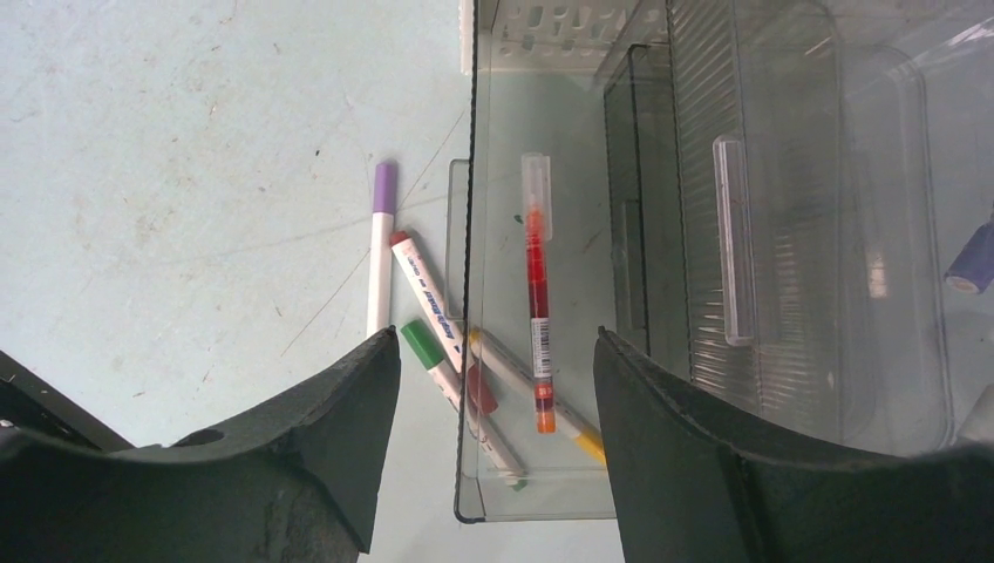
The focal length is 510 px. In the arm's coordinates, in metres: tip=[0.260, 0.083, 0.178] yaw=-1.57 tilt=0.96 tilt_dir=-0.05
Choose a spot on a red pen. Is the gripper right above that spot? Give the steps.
Red pen: pixel (537, 316)
Where the gripper would land: (477, 327)
Offset right in the image: about 0.028 m
Offset up in the image: about 0.007 m
Image right, in the arm's axes = (cos(yaw), sin(yaw)) = (cos(-1.57), sin(-1.57)) = (0.001, -1.000)
Image up, in the arm's axes = (-sin(yaw), cos(yaw)) = (1.000, 0.001)
Move = offset right * image right + offset up * image up = 0.028 * (0.001, -1.000) + 0.007 * (1.000, 0.001) = (0.007, -0.028) m
Target = tip + move = (0.260, 0.083) + (0.007, -0.028) = (0.267, 0.055) m
Length of the move = sqrt(0.007^2 + (-0.028)^2) = 0.029 m
Lined up (within 0.02 m)? 0.029 >= 0.02, so no
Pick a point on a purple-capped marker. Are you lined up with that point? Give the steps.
Purple-capped marker: pixel (379, 253)
Where the gripper would land: (477, 327)
Offset right in the image: about -0.060 m
Offset up in the image: about 0.044 m
Image right, in the arm's axes = (cos(yaw), sin(yaw)) = (cos(-1.57), sin(-1.57)) = (0.001, -1.000)
Image up, in the arm's axes = (-sin(yaw), cos(yaw)) = (1.000, 0.001)
Move = offset right * image right + offset up * image up = -0.060 * (0.001, -1.000) + 0.044 * (1.000, 0.001) = (0.044, 0.060) m
Target = tip + move = (0.260, 0.083) + (0.044, 0.060) = (0.304, 0.143) m
Length of the move = sqrt(0.044^2 + 0.060^2) = 0.074 m
Lined up (within 0.02 m)? 0.074 >= 0.02, so no
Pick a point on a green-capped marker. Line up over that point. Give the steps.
Green-capped marker: pixel (428, 358)
Where the gripper would land: (477, 327)
Offset right in the image: about -0.029 m
Offset up in the image: about -0.019 m
Image right, in the arm's axes = (cos(yaw), sin(yaw)) = (cos(-1.57), sin(-1.57)) = (0.001, -1.000)
Image up, in the arm's axes = (-sin(yaw), cos(yaw)) = (1.000, 0.001)
Move = offset right * image right + offset up * image up = -0.029 * (0.001, -1.000) + (-0.019) * (1.000, 0.001) = (-0.019, 0.029) m
Target = tip + move = (0.260, 0.083) + (-0.019, 0.029) = (0.241, 0.112) m
Length of the move = sqrt((-0.019)^2 + 0.029^2) = 0.035 m
Already lined up (within 0.02 m)? 0.035 >= 0.02, so no
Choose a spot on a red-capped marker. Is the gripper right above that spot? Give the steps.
Red-capped marker: pixel (416, 282)
Where the gripper would land: (477, 327)
Offset right in the image: about -0.037 m
Offset up in the image: about 0.027 m
Image right, in the arm's axes = (cos(yaw), sin(yaw)) = (cos(-1.57), sin(-1.57)) = (0.001, -1.000)
Image up, in the arm's axes = (-sin(yaw), cos(yaw)) = (1.000, 0.001)
Move = offset right * image right + offset up * image up = -0.037 * (0.001, -1.000) + 0.027 * (1.000, 0.001) = (0.027, 0.037) m
Target = tip + move = (0.260, 0.083) + (0.027, 0.037) = (0.287, 0.120) m
Length of the move = sqrt(0.027^2 + 0.037^2) = 0.046 m
Lined up (within 0.02 m)? 0.046 >= 0.02, so no
